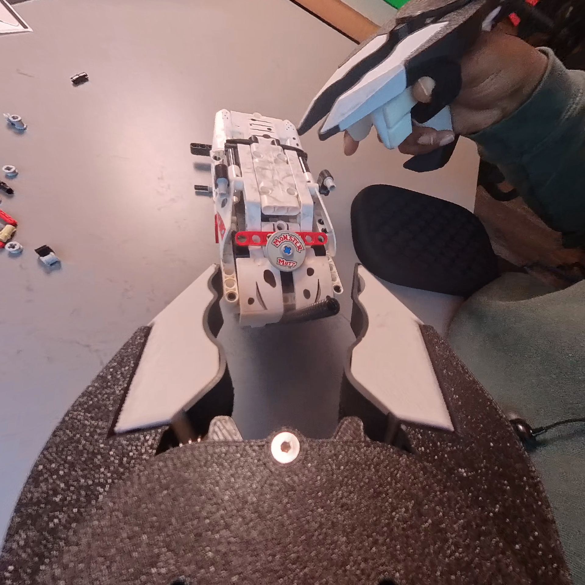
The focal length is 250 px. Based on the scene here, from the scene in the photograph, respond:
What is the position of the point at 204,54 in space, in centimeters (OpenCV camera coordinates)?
(-11.3, -30.7, 31.8)

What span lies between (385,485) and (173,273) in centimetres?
19.7

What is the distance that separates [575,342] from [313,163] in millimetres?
279

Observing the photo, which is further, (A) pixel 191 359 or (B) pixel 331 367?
(B) pixel 331 367

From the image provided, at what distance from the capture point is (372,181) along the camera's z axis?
0.314 m

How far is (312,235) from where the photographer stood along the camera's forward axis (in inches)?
5.80

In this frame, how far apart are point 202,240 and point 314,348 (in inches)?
5.35

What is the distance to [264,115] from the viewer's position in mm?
305

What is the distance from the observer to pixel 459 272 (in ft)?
0.864

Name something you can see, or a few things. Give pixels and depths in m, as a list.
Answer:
- black tyre (421, 240): 0.266 m
- black ridged rod (313, 308): 0.136 m
- grey table (111, 189): 0.212 m

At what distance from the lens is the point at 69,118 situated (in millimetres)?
226

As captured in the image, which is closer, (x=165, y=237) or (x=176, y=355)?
(x=176, y=355)

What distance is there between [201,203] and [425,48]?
20.0 centimetres

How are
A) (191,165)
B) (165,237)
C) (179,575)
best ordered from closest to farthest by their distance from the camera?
1. (179,575)
2. (165,237)
3. (191,165)

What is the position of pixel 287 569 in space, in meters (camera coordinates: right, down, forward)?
(-0.001, 0.042, 0.038)

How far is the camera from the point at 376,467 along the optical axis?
0.049 metres

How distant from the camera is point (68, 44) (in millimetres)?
260

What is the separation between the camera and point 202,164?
249 mm
